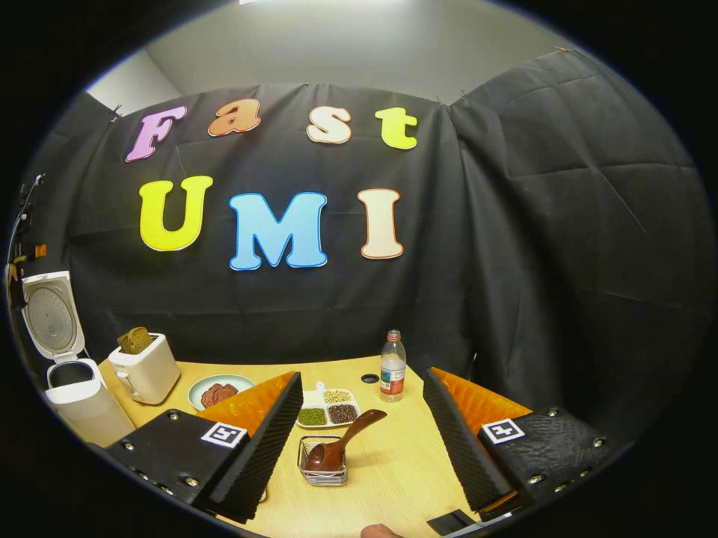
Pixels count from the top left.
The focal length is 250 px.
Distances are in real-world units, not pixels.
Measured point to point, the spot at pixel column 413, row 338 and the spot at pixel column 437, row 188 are 0.745 m apart.
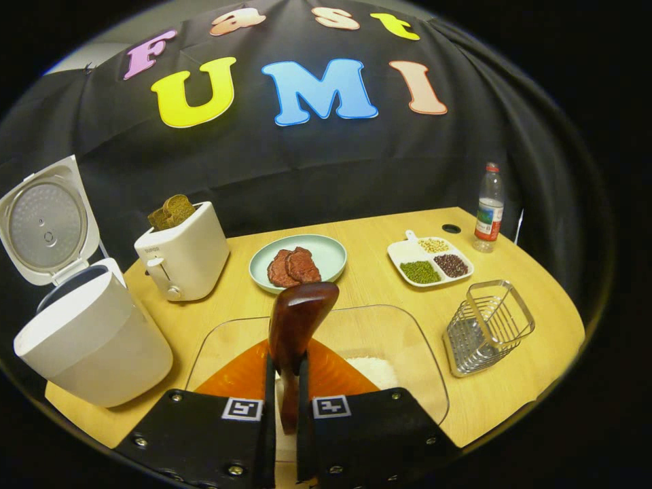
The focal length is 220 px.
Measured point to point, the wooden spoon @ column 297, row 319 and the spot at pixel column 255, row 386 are 0.043 m apart.
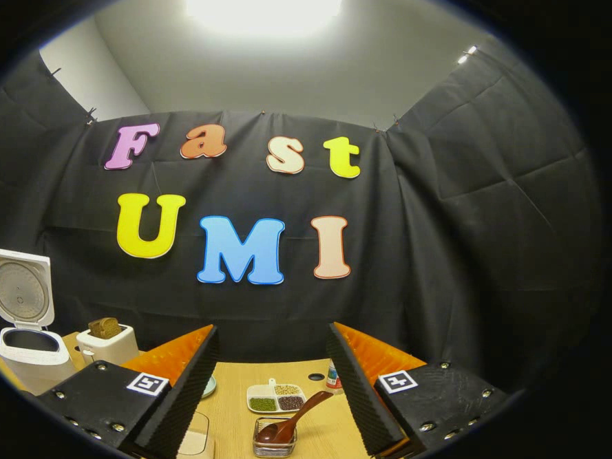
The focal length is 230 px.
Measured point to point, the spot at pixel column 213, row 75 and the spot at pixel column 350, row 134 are 1.736 m apart.
